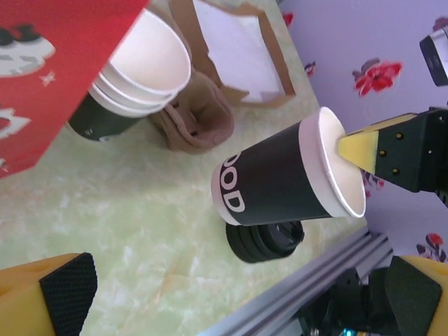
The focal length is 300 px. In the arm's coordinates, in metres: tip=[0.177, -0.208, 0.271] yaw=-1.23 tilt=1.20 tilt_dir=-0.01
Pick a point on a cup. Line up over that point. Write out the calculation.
Cup: at (275, 183)
Spot straight below the gripper: (45, 303)
Offset right in the picture ≈ 0.087 m
Offset up in the picture ≈ 0.075 m
Picture right, in the arm's axes = (cos(yaw), sin(yaw)) = (cos(-1.23), sin(-1.23)) = (0.334, -0.942)
Picture up, in the arm's axes = (-sin(yaw), cos(yaw)) = (0.942, 0.334)
Move = offset right × picture right + offset up × picture up = 0.087 × (0.334, -0.942) + 0.075 × (0.942, 0.334) = (0.100, -0.057) m
New position = tip + move = (0.177, -0.208) + (0.100, -0.057) = (0.277, -0.265) m
Distance to move = √(0.100² + (-0.057)²) = 0.115 m
Lined up before the move (within 0.02 m)? 0.115 ≥ 0.02, so no
